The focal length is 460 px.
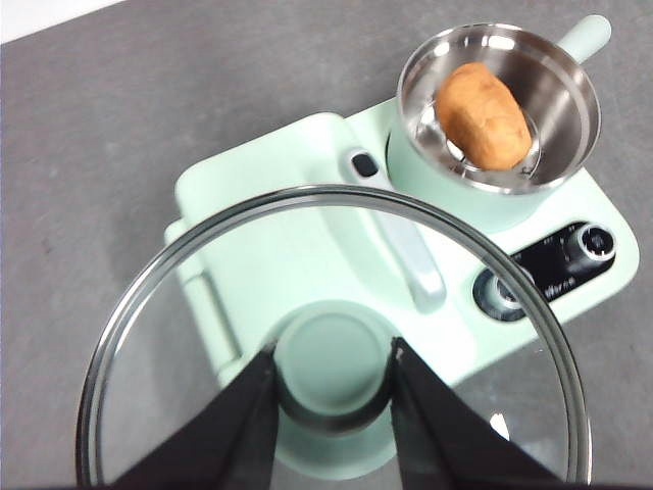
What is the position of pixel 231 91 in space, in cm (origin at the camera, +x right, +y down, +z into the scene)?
(-11.9, -17.8, 53.5)

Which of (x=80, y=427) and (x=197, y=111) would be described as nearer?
(x=80, y=427)

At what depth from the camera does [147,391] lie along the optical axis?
418mm

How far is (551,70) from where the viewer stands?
0.384 m

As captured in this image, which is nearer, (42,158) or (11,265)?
(11,265)

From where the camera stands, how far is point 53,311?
1.451 feet

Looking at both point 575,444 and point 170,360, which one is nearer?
point 575,444

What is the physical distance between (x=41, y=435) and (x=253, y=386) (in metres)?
0.411

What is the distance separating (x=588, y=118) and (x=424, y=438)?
1.159 feet

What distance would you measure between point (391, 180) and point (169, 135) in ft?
0.844

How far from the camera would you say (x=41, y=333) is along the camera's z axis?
0.435 m

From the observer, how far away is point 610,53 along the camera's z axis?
1.852 ft

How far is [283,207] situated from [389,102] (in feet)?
1.020

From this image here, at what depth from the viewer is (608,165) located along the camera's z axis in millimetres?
508

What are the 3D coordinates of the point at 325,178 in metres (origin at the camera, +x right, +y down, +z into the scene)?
(-0.007, -0.058, 0.395)

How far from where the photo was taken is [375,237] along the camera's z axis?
1.230 feet

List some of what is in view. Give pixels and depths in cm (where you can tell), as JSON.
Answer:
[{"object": "potato", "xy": [482, 114], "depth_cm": 35.9}, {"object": "lid", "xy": [154, 307]}]

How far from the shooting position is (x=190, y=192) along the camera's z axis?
0.392m
